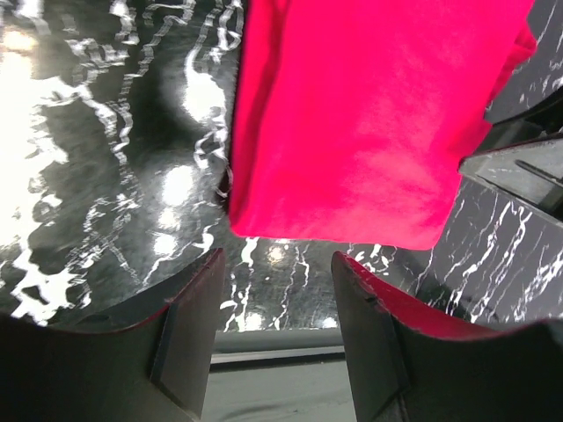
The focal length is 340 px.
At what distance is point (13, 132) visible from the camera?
16.8 centimetres

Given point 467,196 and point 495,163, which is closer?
point 495,163

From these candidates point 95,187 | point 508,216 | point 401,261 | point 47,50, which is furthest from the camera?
point 508,216

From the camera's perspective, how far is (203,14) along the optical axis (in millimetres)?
182

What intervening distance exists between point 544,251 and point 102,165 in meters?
0.528

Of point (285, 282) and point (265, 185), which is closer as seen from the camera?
point (265, 185)

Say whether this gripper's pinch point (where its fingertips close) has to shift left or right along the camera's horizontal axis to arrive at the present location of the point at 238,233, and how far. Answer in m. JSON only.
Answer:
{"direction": "left", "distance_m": 0.027}

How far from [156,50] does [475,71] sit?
211 mm

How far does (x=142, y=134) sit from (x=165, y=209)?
1.91 inches

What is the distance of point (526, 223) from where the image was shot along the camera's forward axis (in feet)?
1.331

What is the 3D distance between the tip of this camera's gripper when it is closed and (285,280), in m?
0.139

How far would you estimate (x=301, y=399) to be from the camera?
1.164 ft

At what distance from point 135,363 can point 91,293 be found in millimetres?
186

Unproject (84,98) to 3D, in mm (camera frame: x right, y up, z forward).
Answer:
(-102, 60, 175)

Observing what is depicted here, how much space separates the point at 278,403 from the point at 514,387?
1.134 feet

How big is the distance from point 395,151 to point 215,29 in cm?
14.0

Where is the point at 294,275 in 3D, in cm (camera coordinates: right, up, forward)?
(0.9, -5.1, 28.5)

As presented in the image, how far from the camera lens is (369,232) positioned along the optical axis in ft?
0.865

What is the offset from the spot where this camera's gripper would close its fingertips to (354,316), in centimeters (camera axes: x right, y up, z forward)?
(2.6, -1.5, -3.5)

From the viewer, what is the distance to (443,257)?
363 millimetres

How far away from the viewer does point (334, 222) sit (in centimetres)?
24.4

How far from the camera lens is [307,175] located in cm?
22.6

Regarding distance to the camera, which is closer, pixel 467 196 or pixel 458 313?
pixel 467 196

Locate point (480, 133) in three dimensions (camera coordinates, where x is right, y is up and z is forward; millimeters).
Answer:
(157, 64, 270)

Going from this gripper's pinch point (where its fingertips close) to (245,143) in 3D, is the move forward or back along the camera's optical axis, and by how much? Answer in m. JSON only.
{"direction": "forward", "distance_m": 0.063}

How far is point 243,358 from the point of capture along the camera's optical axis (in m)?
0.302

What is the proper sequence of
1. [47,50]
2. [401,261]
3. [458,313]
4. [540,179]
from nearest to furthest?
[47,50] < [540,179] < [401,261] < [458,313]
